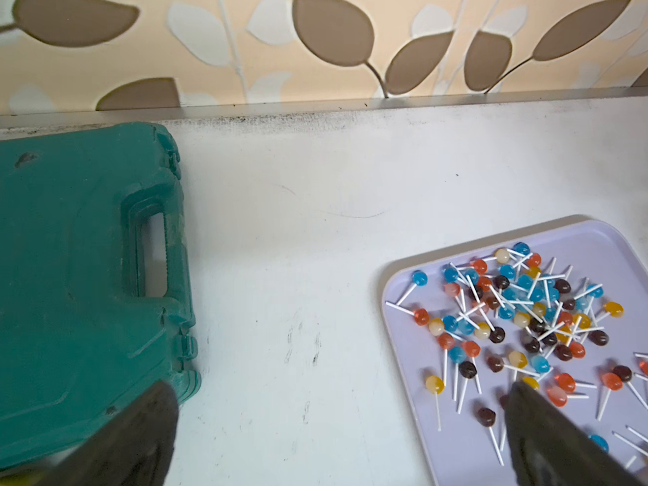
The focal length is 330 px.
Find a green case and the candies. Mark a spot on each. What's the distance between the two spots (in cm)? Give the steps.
Green case: at (15, 291), depth ≈ 24.2 cm
Candies: at (536, 323), depth ≈ 33.0 cm
Gap in the image plane ≈ 43.8 cm
Depth gap = 33.0 - 24.2 = 8.8 cm
Distance = sqrt(gap in the image plane^2 + depth gap^2) = sqrt(43.8^2 + 8.8^2) = 44.7 cm
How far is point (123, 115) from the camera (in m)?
0.406
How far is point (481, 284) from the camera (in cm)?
34.2
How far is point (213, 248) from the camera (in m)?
0.332
